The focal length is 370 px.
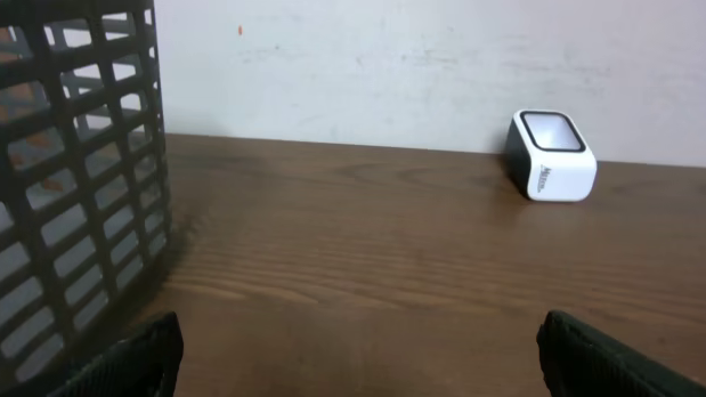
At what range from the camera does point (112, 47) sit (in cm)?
21.2

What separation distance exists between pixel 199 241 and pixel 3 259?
0.21 meters

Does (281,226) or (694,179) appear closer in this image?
(281,226)

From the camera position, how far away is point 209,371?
0.861 feet

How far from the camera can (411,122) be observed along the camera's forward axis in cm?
59.2

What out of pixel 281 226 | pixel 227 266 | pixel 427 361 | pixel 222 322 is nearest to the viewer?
pixel 427 361

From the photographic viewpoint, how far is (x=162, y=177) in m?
0.29

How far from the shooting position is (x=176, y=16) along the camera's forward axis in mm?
526

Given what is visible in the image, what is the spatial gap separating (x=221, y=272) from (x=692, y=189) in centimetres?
65.1

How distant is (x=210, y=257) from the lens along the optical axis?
0.36 m

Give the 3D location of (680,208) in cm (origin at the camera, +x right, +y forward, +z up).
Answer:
(43.7, 48.3, -1.3)

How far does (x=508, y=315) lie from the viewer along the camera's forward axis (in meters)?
0.32

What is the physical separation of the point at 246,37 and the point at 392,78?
0.722 ft

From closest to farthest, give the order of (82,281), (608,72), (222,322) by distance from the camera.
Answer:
(82,281) < (222,322) < (608,72)

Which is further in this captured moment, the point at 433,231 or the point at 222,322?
the point at 433,231

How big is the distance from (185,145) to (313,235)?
315 mm

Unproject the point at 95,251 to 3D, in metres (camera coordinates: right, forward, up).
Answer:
(-0.160, 0.229, -0.033)

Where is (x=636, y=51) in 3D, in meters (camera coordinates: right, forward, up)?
(0.410, 0.524, 0.212)

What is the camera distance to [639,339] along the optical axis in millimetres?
299

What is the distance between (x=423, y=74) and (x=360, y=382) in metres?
0.44

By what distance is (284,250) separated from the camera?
1.247 ft

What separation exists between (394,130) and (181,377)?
455 mm
